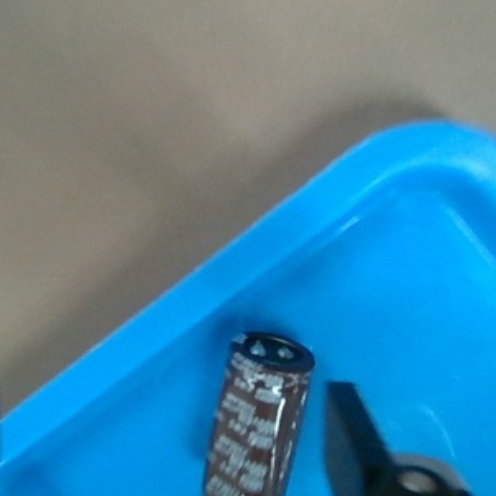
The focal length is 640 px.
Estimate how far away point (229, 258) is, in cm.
18.3
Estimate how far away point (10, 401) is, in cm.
25.2
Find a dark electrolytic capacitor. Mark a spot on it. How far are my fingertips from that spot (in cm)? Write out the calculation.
Where the fingertips would meet: pixel (159, 423), depth: about 16.4 cm
Dark electrolytic capacitor: pixel (268, 368), depth: about 20.2 cm
Forward = object depth - fingertip depth = 20.2 - 16.4 = 3.8 cm
Right of the fingertips: about 3.2 cm
Down from the fingertips: about -0.3 cm
Straight-line distance = sqrt(forward^2 + right^2 + down^2) = sqrt(3.8^2 + 3.2^2 + (-0.3)^2) = 5.0 cm
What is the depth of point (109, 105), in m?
0.228
